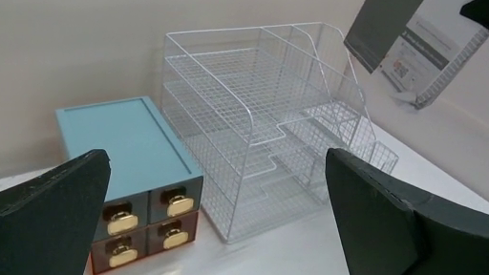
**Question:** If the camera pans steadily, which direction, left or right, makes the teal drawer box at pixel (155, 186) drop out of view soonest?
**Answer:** right

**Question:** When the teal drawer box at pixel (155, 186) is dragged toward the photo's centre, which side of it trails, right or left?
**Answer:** left

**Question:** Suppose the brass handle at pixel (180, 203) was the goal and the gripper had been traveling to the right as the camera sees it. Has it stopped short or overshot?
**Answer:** overshot

